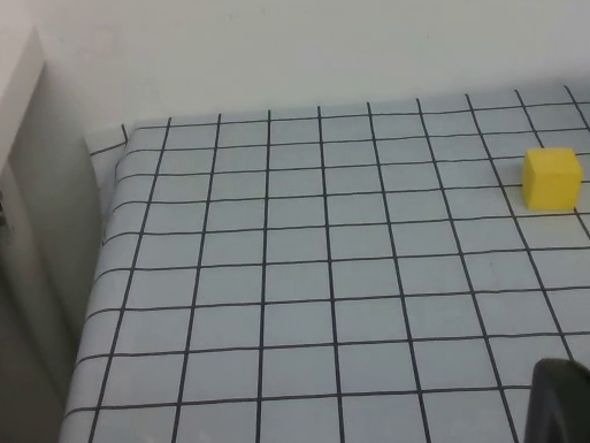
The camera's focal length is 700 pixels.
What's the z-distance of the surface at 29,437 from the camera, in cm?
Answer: 106.6 centimeters
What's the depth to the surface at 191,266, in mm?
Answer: 552 millimeters
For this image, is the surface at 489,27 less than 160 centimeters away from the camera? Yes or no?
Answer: yes
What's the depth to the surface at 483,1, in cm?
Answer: 67.7 centimeters
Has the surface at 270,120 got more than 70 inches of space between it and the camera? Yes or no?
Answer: no
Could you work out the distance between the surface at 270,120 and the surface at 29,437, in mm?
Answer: 663 millimeters
